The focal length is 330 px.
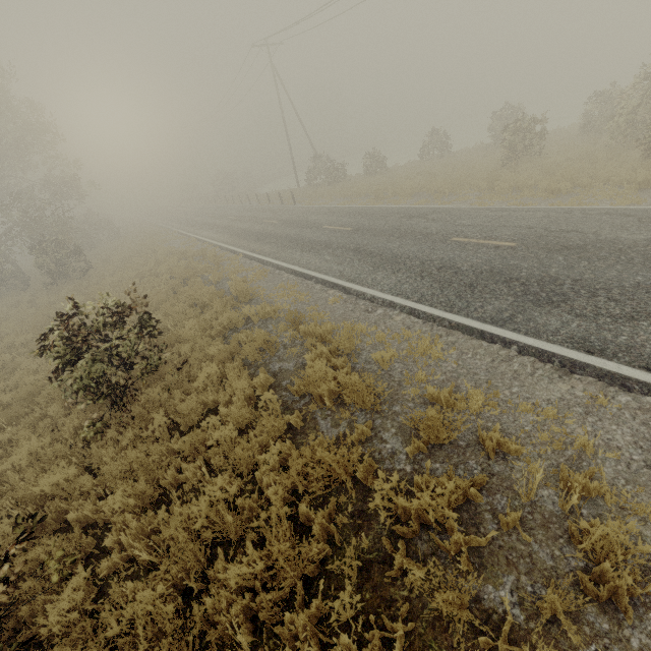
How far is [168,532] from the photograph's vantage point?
4070 mm

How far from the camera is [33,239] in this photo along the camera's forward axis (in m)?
23.9

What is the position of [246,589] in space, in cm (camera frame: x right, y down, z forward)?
(-89, 297, 367)

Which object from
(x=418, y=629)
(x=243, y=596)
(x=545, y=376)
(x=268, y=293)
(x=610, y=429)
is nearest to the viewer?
(x=418, y=629)

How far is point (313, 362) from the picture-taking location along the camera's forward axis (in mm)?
6457

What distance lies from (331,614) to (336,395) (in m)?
3.02

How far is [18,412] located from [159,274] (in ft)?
34.4

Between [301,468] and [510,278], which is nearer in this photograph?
[301,468]

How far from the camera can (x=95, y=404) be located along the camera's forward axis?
7.24m

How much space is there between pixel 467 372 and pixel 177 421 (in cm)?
552

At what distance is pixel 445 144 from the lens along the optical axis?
27141 mm

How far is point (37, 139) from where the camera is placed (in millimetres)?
23750

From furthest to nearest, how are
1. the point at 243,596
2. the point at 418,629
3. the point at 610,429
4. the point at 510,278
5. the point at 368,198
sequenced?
1. the point at 368,198
2. the point at 510,278
3. the point at 610,429
4. the point at 243,596
5. the point at 418,629

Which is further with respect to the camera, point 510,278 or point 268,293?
point 268,293

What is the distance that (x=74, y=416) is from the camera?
7.14 metres

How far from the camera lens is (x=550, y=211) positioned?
10469 millimetres

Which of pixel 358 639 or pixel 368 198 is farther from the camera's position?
pixel 368 198

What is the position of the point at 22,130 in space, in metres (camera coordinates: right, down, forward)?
(-21.25, -13.68, 22.86)

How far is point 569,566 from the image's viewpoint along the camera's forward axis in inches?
121

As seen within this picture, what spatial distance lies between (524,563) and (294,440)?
11.0 ft

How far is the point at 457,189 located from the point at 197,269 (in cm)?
1354

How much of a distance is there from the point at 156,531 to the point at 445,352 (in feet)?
17.8
